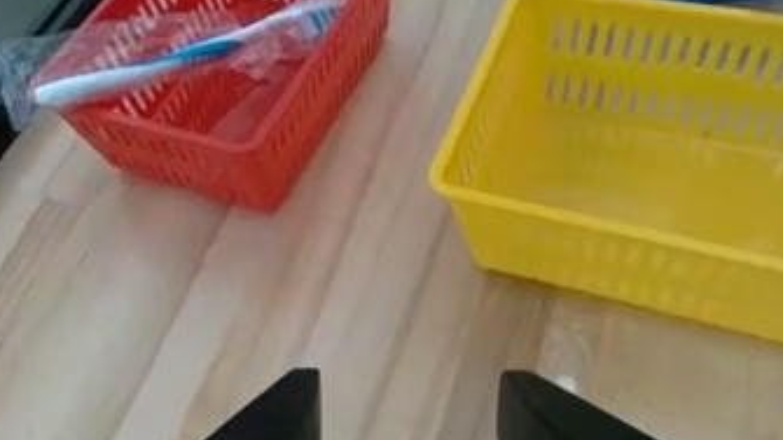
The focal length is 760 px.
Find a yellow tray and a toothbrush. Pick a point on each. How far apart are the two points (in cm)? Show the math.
Yellow tray: pixel (695, 167), depth ≈ 30.5 cm
Toothbrush: pixel (71, 87), depth ≈ 29.4 cm
Offset in the image plane ≈ 25.0 cm
Depth offset = 30.5 - 29.4 = 1.1 cm
Straight-line distance = √(offset in the image plane² + depth offset²) = √(25.0² + 1.1²) = 25.0 cm
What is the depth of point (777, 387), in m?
0.25
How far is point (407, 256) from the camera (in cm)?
30.5
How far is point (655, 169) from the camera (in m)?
0.31
